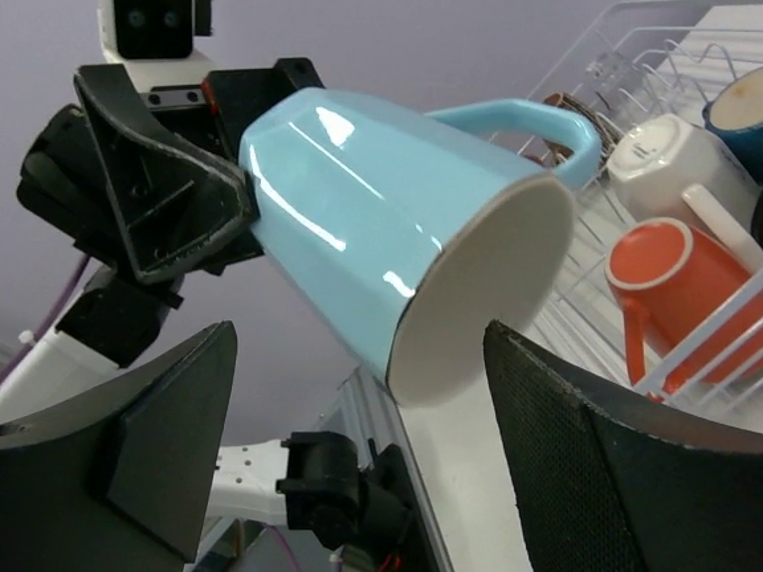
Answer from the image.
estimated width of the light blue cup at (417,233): 0.101 m
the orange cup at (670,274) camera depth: 0.309 m
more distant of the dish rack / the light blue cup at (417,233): The dish rack
